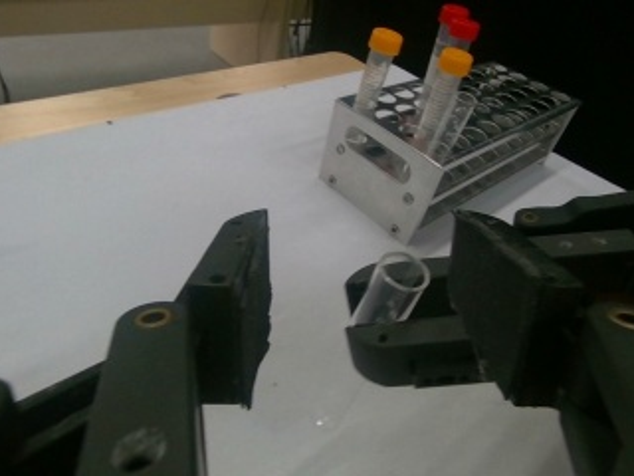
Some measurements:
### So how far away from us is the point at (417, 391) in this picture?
9.4 inches.

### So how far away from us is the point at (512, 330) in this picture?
3.0 inches.

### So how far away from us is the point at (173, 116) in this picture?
15.9 inches.

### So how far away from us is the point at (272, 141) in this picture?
15.8 inches.

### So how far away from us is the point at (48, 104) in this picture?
16.5 inches.

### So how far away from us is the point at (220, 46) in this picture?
84.8 inches.

